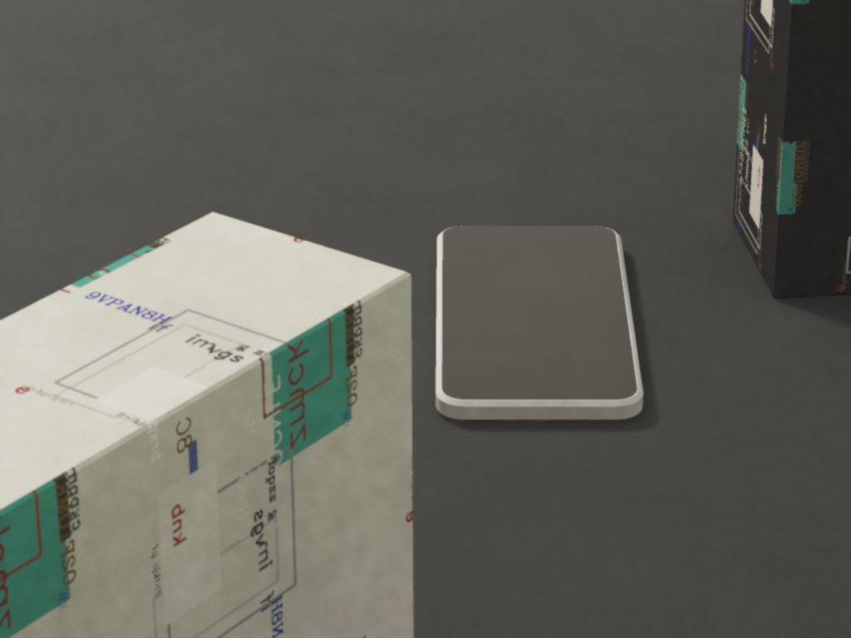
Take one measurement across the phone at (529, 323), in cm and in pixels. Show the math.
Real span: about 6.9 cm
Opposite edges: (436, 323), (632, 323)
Span in pixels = 632 - 436 = 196 px
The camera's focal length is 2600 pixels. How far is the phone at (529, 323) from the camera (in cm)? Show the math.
Depth = focal length * real span / span in pixels = 2600 * 6.9 / 196 = 91.5 cm
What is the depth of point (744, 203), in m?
0.99
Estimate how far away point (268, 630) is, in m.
0.59
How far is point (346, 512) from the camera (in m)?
0.61
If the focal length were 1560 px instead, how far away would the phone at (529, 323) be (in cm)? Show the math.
Depth = focal length * real span / span in pixels = 1560 * 6.9 / 196 = 54.9 cm
